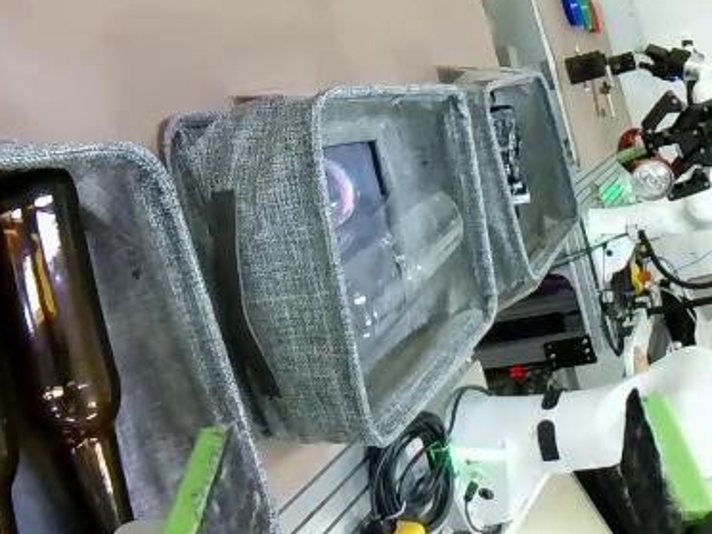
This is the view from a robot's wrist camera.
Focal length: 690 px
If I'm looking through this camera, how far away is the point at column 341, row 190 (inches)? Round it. 23 in
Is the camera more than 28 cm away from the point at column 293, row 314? Yes
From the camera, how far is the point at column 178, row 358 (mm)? 352 mm
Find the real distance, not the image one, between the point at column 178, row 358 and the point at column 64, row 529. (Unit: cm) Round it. 11 cm
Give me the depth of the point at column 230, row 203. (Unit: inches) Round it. 15 in
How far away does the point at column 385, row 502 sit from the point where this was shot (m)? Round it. 0.80 m
